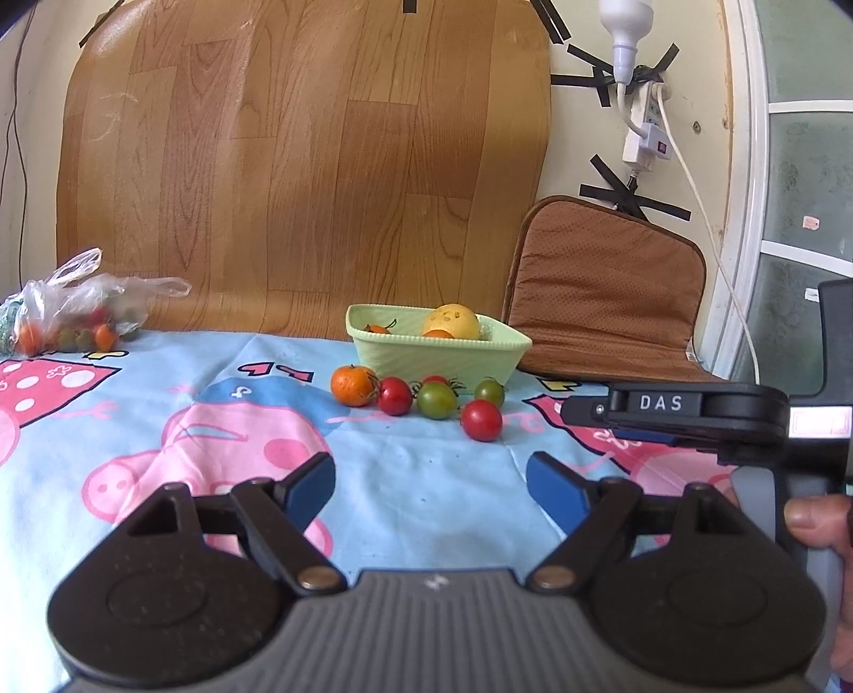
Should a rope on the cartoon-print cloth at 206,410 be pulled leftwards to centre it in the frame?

no

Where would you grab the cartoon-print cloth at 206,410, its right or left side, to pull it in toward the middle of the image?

right

